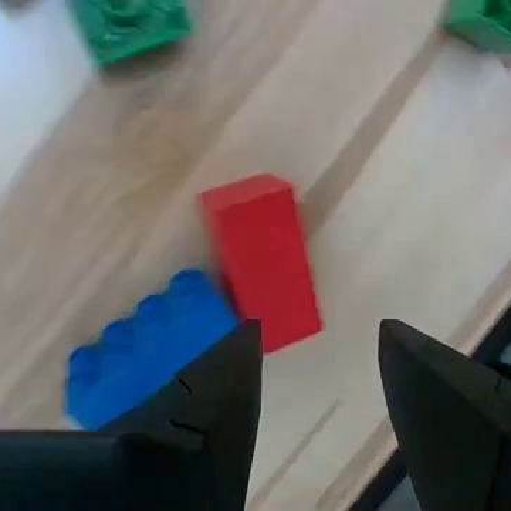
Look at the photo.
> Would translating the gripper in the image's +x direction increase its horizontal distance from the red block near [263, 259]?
yep
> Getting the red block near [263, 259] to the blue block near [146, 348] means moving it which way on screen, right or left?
left
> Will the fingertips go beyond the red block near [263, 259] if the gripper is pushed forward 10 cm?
yep
